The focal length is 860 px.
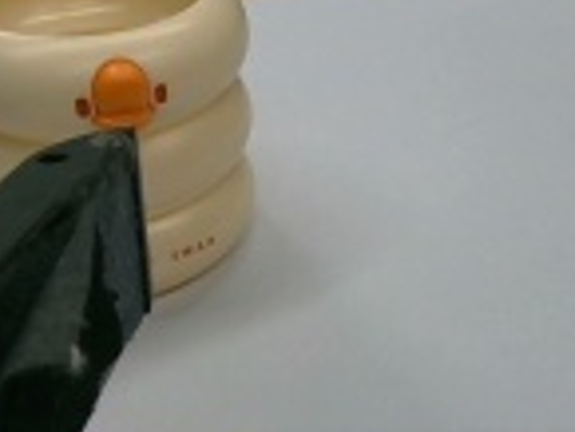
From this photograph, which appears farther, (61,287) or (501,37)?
(501,37)

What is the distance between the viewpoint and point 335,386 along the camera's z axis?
276mm

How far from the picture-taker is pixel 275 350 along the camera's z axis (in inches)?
11.39

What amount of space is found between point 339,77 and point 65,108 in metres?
0.21

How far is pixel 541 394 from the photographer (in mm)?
269

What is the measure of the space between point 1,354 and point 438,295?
24.8cm

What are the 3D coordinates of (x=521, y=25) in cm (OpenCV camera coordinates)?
(14.2, -11.5, 50.3)

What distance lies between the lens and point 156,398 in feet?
0.90

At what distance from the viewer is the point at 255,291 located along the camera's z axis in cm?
31.2

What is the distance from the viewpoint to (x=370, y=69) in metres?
0.46

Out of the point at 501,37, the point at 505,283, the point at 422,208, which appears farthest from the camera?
the point at 501,37

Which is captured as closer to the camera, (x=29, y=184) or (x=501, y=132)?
(x=29, y=184)

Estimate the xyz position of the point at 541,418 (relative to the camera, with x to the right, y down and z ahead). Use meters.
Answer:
(0.077, 0.061, 0.262)

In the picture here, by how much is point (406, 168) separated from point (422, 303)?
0.09m

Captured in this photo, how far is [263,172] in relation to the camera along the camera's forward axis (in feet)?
1.23

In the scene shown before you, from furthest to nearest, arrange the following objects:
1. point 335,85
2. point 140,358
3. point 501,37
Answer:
1. point 501,37
2. point 335,85
3. point 140,358

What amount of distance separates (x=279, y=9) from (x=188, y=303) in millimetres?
270

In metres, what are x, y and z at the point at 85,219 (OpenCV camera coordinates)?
(-0.019, 0.000, 0.087)

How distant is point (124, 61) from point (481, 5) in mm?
336

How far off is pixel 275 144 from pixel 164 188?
11.8cm

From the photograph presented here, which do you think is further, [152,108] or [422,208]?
[422,208]

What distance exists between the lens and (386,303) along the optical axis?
30.7cm

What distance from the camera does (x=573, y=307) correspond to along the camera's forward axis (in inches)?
11.83
